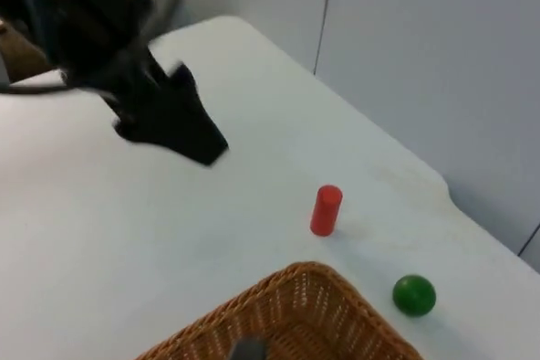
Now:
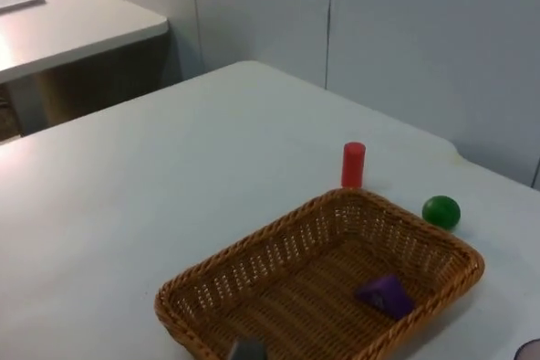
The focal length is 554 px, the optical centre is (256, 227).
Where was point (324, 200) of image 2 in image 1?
[282, 279]
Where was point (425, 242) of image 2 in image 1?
[388, 353]
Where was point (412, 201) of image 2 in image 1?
[387, 266]
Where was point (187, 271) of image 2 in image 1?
out of view
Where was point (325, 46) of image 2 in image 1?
[319, 27]
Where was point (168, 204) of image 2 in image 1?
[106, 234]
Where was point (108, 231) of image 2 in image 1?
[29, 270]
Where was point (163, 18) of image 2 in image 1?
out of view
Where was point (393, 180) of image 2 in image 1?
[370, 227]
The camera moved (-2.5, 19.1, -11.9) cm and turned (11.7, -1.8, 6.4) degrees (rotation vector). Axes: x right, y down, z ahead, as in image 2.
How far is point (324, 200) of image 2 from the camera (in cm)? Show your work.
Match in image 1: (282, 279)
Lens distortion: small
Corrected for the turn = (282, 279) rotated by (-11.7, 1.8, -6.4) degrees = (313, 393)
Shift in y = 393 − 200 = 193 px
Pixels from centre = 393 − 227 = 166 px
Depth = (focal length × move down − pixels from centre × move ahead) ÷ shift = (554 × 19.1 − 166 × (-11.9)) ÷ 193 = (10581.4 − (-1975.4)) ÷ 193 = 12556.8 ÷ 193 = 65.1 cm
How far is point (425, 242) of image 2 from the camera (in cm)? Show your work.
Match in image 1: (388, 353)
Lens distortion: small
Corrected for the turn = (388, 353) rotated by (-11.7, 1.8, -6.4) degrees = (437, 463)
Shift in y = 463 − 242 = 221 px
Pixels from centre = 463 − 227 = 236 px
Depth = (focal length × move down − pixels from centre × move ahead) ÷ shift = (554 × 19.1 − 236 × (-11.9)) ÷ 221 = (10581.4 − (-2808.4)) ÷ 221 = 13389.8 ÷ 221 = 60.6 cm
